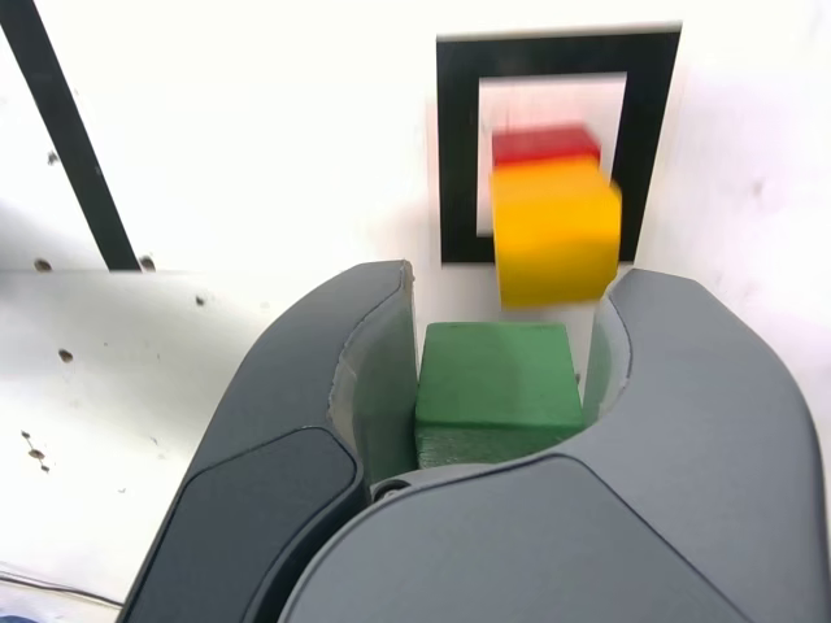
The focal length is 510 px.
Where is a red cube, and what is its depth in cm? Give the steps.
Pixel: (543, 143)
Edge pixels: (492, 146), (598, 143)
Span in pixels = sqrt((598 - 492)^2 + (146 - 143)^2) = 106 px
Actual span: about 4.1 cm
Distance = focal length * actual span / span in pixels = 510 * 4.1 / 106 = 19.7 cm
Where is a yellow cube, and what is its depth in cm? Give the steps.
Pixel: (556, 240)
Edge pixels: (495, 237), (619, 226)
Span in pixels = sqrt((619 - 495)^2 + (237 - 226)^2) = 124 px
Actual span: about 3.9 cm
Distance = focal length * actual span / span in pixels = 510 * 3.9 / 124 = 16.0 cm
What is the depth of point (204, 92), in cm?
22.9
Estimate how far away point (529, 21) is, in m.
0.203
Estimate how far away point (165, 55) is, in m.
0.222
